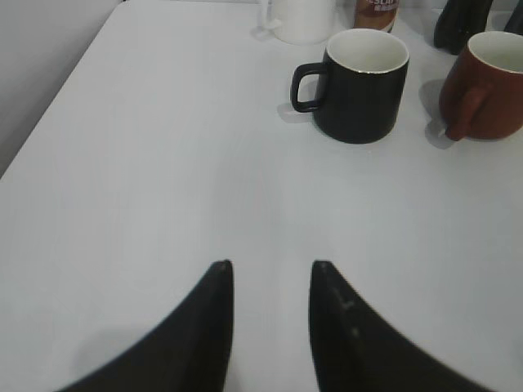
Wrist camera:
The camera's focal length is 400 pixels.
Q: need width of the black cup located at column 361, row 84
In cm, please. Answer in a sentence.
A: The black cup located at column 361, row 84 is approximately 10.5 cm in width.
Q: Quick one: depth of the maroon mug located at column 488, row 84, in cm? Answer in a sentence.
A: Relative to the camera, the maroon mug located at column 488, row 84 sits at a depth of 37.9 cm.
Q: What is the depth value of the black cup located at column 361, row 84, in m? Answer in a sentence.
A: Measured from the camera, the black cup located at column 361, row 84 is 0.376 m away.
